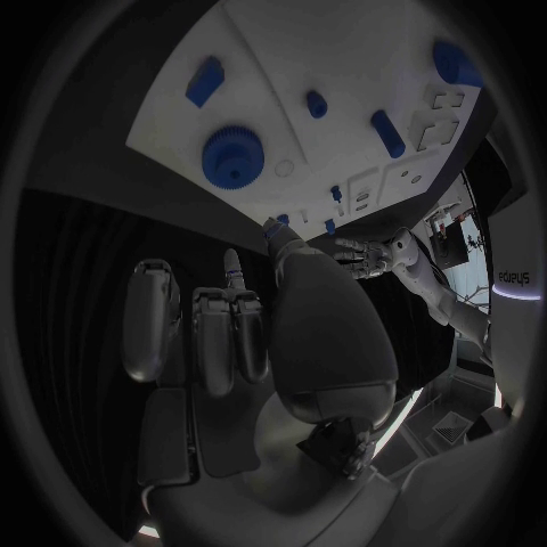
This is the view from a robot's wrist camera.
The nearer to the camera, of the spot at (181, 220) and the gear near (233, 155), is the gear near (233, 155).
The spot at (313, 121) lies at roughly 4 inches from the camera.
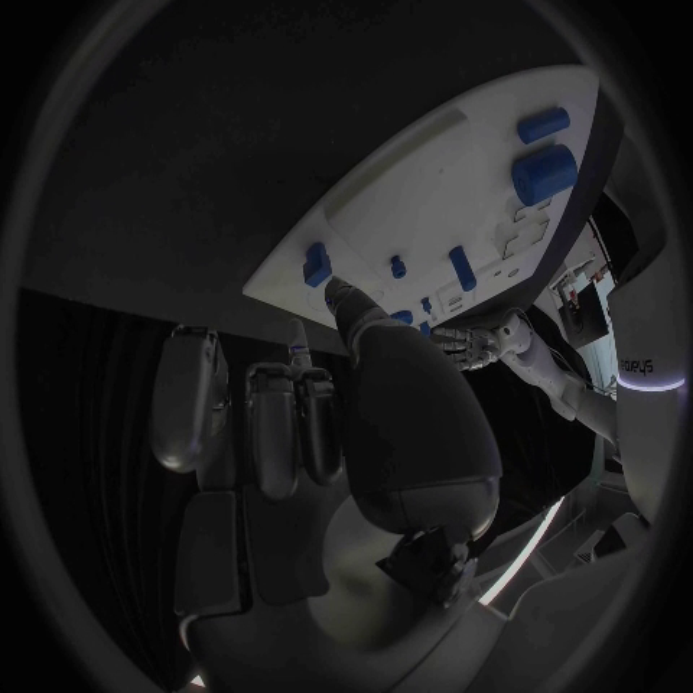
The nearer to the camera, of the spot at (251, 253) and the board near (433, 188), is the board near (433, 188).
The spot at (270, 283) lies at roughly 7 inches from the camera.
